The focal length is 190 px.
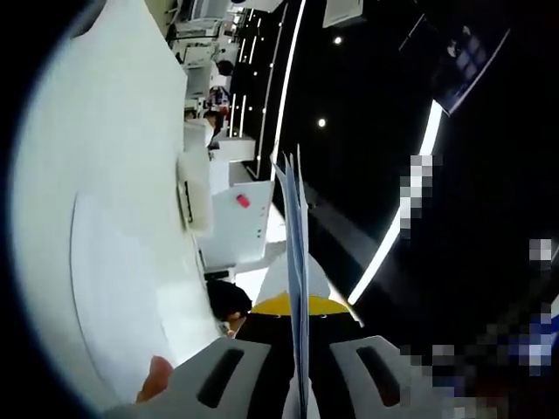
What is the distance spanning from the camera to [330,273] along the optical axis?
3.497 m
